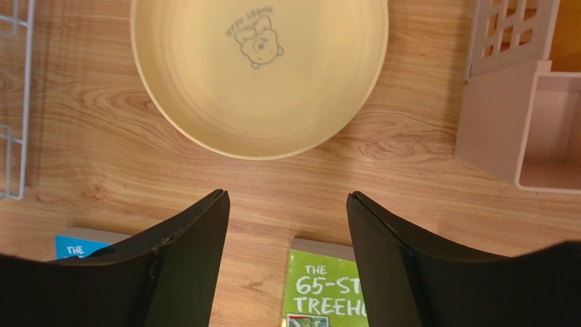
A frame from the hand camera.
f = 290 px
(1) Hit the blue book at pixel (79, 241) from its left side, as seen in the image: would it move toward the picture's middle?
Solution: yes
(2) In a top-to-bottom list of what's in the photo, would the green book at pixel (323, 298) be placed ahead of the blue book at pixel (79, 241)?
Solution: no
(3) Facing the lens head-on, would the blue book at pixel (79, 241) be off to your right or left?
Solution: right
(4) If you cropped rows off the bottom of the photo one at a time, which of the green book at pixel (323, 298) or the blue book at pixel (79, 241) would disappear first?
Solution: the green book
